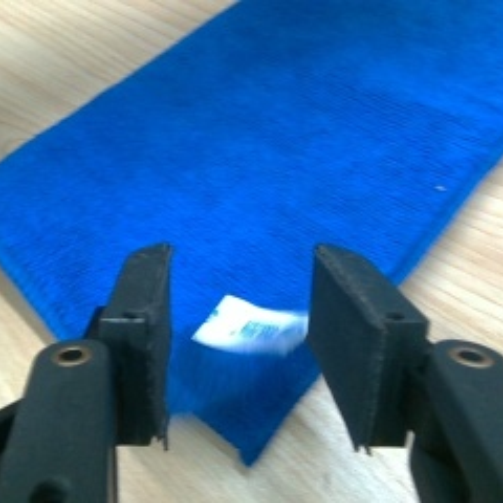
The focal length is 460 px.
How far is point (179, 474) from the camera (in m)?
0.129
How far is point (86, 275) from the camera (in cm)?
16.2
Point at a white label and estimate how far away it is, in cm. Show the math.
Pixel: (248, 323)
Endpoints: (245, 353), (255, 306)
Apparent size = √((255 - 245)² + (353 - 306)²) = 48 px
Physical size ≈ 1.6 cm
Distance from the camera = focal length · physical size / apparent size = 460 · 1.6 / 48 = 15.3 cm
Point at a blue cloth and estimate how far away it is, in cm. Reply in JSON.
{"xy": [304, 158], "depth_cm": 18.3}
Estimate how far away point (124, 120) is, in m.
0.204
